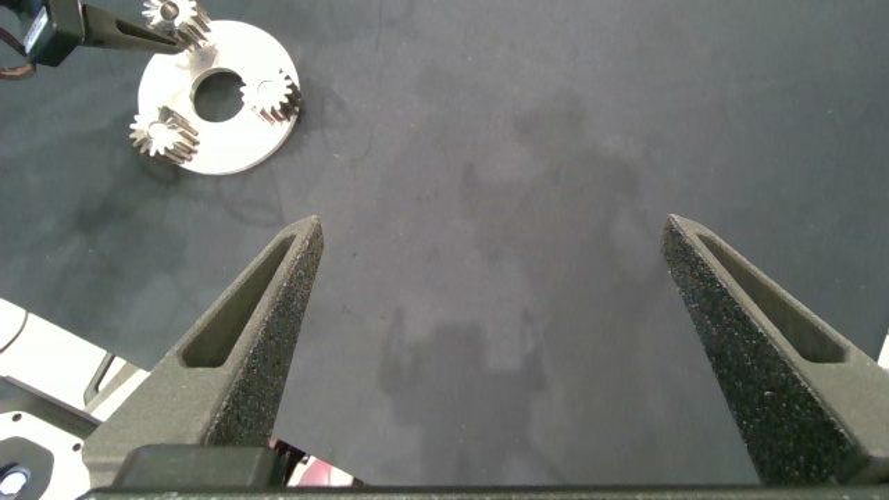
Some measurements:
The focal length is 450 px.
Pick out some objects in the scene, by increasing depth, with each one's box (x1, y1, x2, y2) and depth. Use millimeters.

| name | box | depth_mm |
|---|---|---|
| metallic gear | [129, 107, 199, 165] | 353 |
| metallic gear | [242, 71, 301, 125] | 373 |

